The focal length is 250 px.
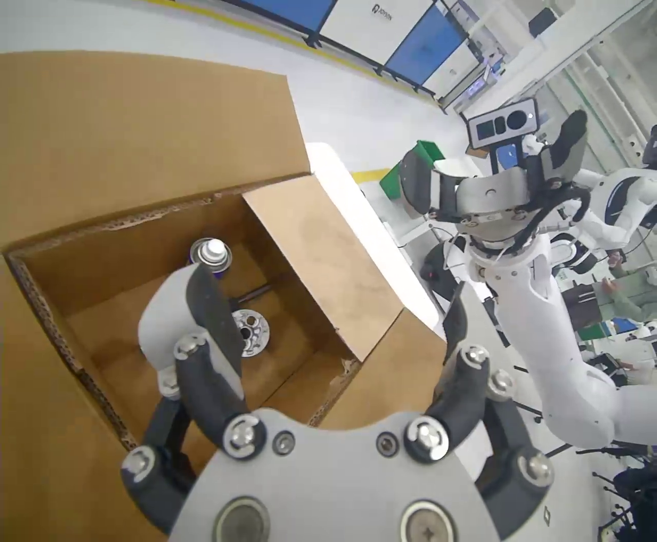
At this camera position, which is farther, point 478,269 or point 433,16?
point 433,16

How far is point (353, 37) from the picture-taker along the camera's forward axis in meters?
2.624

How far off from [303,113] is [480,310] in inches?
90.69

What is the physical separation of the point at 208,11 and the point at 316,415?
2734mm

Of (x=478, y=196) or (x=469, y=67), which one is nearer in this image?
(x=478, y=196)

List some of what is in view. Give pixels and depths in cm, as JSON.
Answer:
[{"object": "metal disc", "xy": [249, 331], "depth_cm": 30.7}, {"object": "spray can", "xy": [210, 252], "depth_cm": 26.0}, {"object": "thin rod", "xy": [253, 293], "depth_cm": 37.4}]

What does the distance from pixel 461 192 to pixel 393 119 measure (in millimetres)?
3427

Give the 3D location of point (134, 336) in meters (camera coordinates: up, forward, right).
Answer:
(-0.076, 0.273, -0.231)

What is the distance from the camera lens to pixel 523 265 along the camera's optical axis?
0.923 feet

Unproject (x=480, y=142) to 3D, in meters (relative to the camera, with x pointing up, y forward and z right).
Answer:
(0.139, 0.259, 0.158)

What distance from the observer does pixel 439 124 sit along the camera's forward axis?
13.536 feet

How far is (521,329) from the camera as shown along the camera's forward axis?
0.326m

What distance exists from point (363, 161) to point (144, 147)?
2245 mm

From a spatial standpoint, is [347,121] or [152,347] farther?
[347,121]

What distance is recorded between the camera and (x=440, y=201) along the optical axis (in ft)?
0.756

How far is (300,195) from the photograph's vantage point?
0.314 m

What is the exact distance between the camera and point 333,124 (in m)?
2.169

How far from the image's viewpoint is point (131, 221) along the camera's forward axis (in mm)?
193
